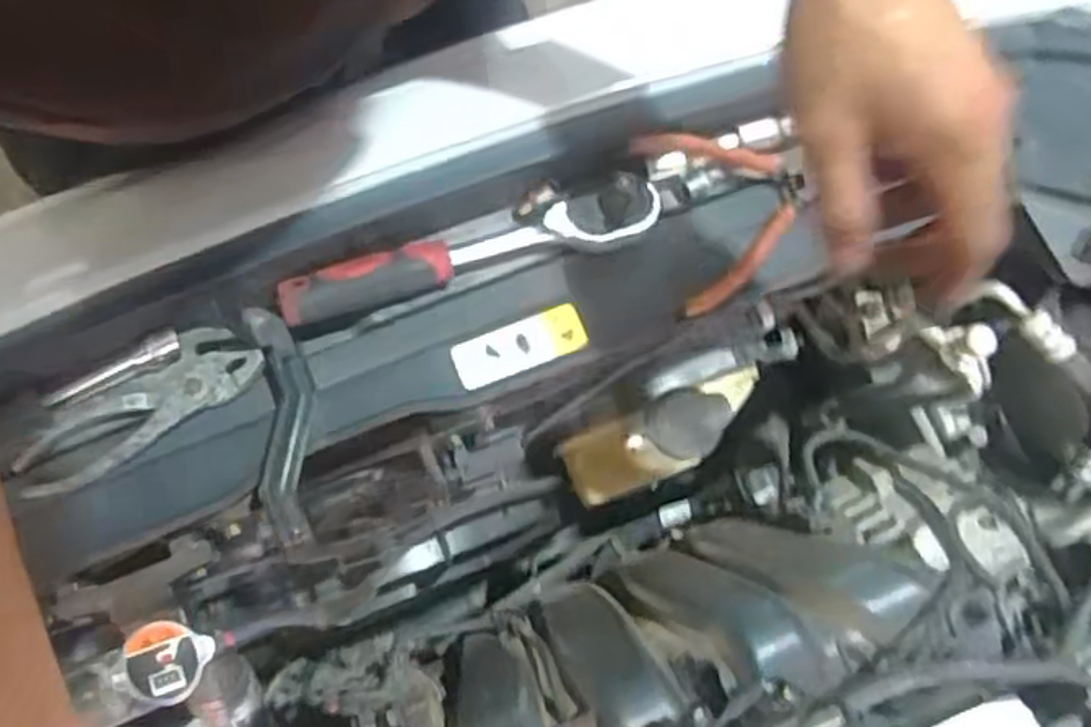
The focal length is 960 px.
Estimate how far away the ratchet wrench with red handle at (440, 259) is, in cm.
57.1
